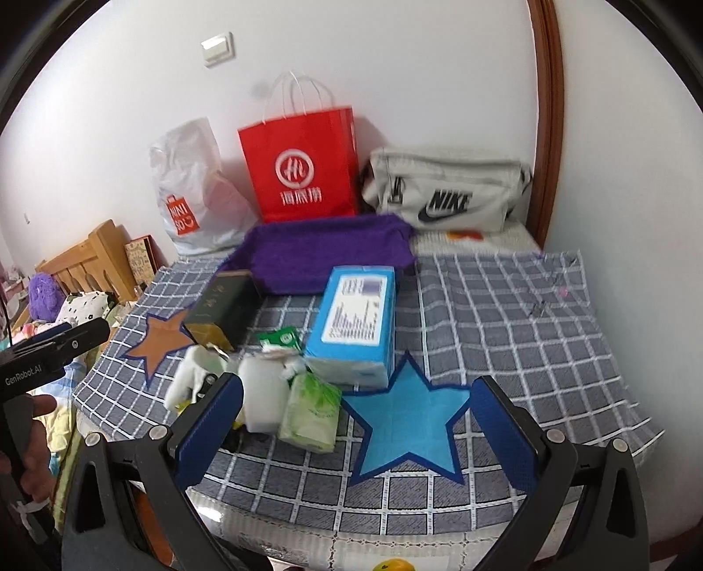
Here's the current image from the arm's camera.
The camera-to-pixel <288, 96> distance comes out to forty-nine centimetres.
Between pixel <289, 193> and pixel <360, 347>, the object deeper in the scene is pixel <289, 193>.
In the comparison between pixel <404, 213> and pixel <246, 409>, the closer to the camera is pixel <246, 409>.
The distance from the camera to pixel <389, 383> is thirty centimetres.
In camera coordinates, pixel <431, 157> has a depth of forty-eight centimetres.
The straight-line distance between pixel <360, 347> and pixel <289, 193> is forty-two centimetres.
